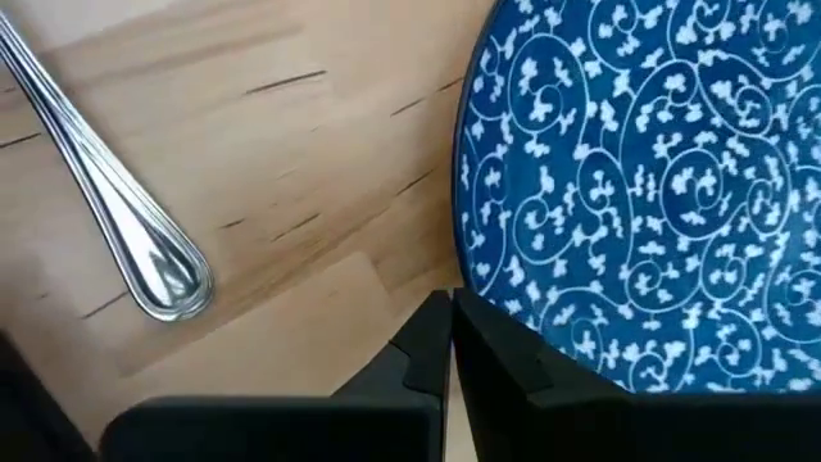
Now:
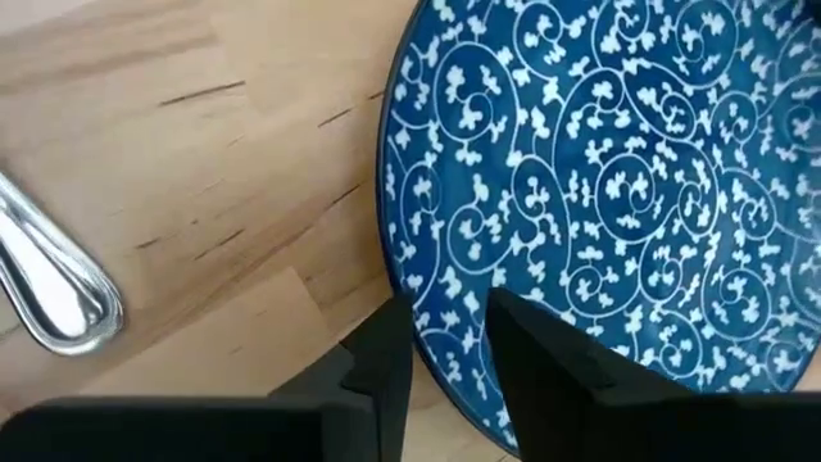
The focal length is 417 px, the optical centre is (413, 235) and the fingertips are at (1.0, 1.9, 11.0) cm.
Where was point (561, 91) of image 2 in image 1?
[632, 83]
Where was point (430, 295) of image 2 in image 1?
[495, 283]
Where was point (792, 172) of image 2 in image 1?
out of view
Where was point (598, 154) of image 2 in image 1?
[666, 149]
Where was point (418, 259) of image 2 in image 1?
[487, 248]
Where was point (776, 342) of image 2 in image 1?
out of view
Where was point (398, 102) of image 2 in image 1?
[475, 93]
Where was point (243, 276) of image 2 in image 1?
[317, 257]
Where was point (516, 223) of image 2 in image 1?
[579, 216]
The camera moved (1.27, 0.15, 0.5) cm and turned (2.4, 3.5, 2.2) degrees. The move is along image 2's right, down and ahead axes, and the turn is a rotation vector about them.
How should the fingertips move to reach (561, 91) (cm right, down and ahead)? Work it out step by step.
In image 1: (632, 83)
Lens distortion: small
Without the rotation = (632, 83) rotated by (-2.4, -3.5, -2.2) degrees = (592, 99)
Parallax in x = 592 - 561 = 31 px
Pixels from centre = 592 - 413 = 179 px
Depth = (focal length * move right - pixels from centre * move ahead) / parallax = (417 * 1.27 - 179 * 0.5) / 31 = (529.59 - 89.5) / 31 = 440.09 / 31 = 14.2 cm
Right of the camera = (x - centre x) * depth / focal length = (561 - 413) * 14.2 / 417 = 5.0 cm
Down from the camera = (y - centre y) * depth / focal length = (91 - 235) * 14.2 / 417 = -4.9 cm
From the fingertips = (right, down, depth) - fingertips = (5.0, -4.9, 14.2) - (1.0, 1.9, 11.0) = (4.0, -6.8, 3.2) cm
Would the fingertips close on that exact spot? no
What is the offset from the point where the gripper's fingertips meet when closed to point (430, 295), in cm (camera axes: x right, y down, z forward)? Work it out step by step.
In image 1: (495, 283)
Lens distortion: small
Without the rotation = (495, 283) rotated by (-2.4, -3.5, -2.2) degrees = (471, 298)
Parallax in x = 471 - 430 = 41 px
Pixels from centre = 471 - 413 = 58 px
Depth = (focal length * move right - pixels from centre * move ahead) / parallax = (417 * 1.27 - 58 * 0.5) / 41 = (529.59 - 29) / 41 = 500.59 / 41 = 12.2 cm
Right of the camera = (x - centre x) * depth / focal length = (430 - 413) * 12.2 / 417 = 0.5 cm
Down from the camera = (y - centre y) * depth / focal length = (295 - 235) * 12.2 / 417 = 1.8 cm
From the fingertips = (right, down, depth) - fingertips = (0.5, 1.8, 12.2) - (1.0, 1.9, 11.0) = (-0.5, -0.1, 1.2) cm
Would the fingertips close on that exact spot? maybe
